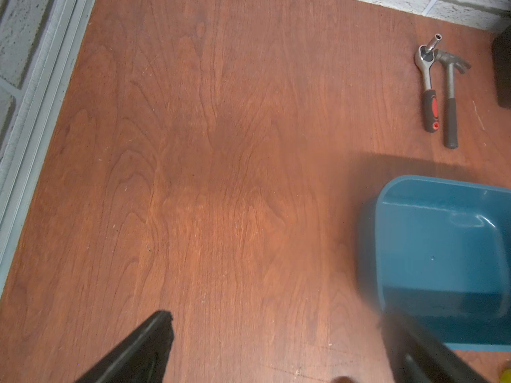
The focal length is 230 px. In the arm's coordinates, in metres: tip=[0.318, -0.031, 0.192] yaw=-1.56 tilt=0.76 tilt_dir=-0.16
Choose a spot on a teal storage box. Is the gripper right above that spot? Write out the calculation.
Teal storage box: pixel (463, 252)
Where the gripper would land: (256, 276)
Gap right in the picture ~ 0.289 m
Gap up in the picture ~ 0.025 m
Picture right, in the arm's axes = (cos(yaw), sin(yaw)) = (cos(-1.56), sin(-1.56)) = (0.011, -1.000)
Picture up, in the arm's axes = (-sin(yaw), cos(yaw)) = (1.000, 0.011)
Move = gap right * picture right + gap up * picture up = 0.289 * (0.011, -1.000) + 0.025 * (1.000, 0.011) = (0.028, -0.289) m
New position = tip + move = (0.318, -0.031) + (0.028, -0.289) = (0.346, -0.320) m
Length of the move = sqrt(0.028**2 + (-0.289)**2) = 0.290 m
Lined up (within 0.02 m)? 0.290 >= 0.02, so no
